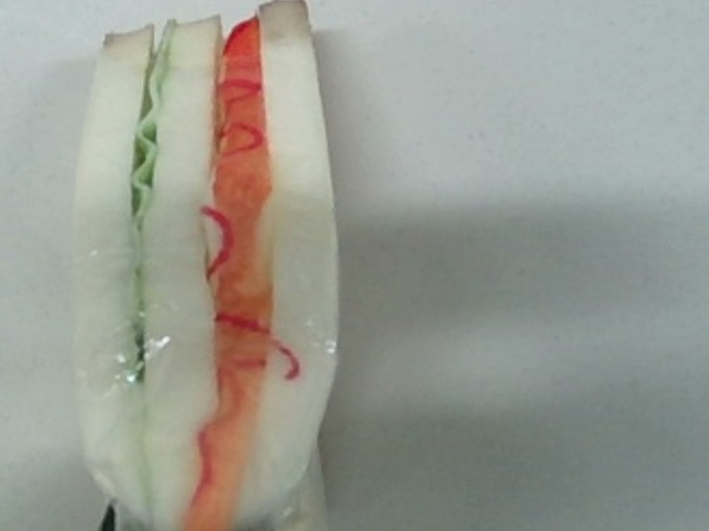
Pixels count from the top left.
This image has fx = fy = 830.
how much further is the surface at (542, 281) than the sandwich at (204, 309) from the cam
93 mm

how much further is the surface at (388, 63) than the surface at (202, 101) from the cam
58 mm

I need the actual distance from the surface at (202, 101) to the sandwich at (204, 309), not the on-screen one.
42 mm

I'd like the distance from the camera to the surface at (564, 52).
215 mm

